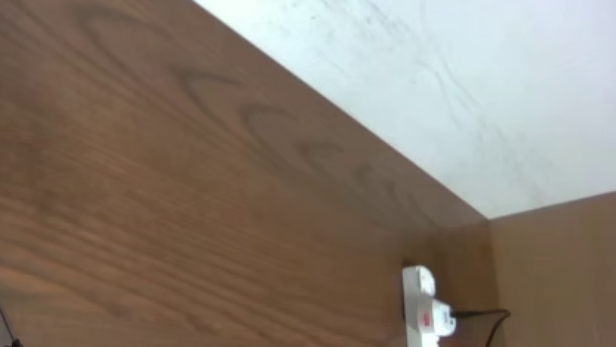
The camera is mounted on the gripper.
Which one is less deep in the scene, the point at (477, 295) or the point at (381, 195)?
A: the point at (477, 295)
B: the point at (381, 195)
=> B
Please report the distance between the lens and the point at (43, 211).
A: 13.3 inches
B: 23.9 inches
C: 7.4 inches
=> A
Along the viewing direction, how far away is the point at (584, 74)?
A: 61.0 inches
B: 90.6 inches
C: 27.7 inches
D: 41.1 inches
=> C
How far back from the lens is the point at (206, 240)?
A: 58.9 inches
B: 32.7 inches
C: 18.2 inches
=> C
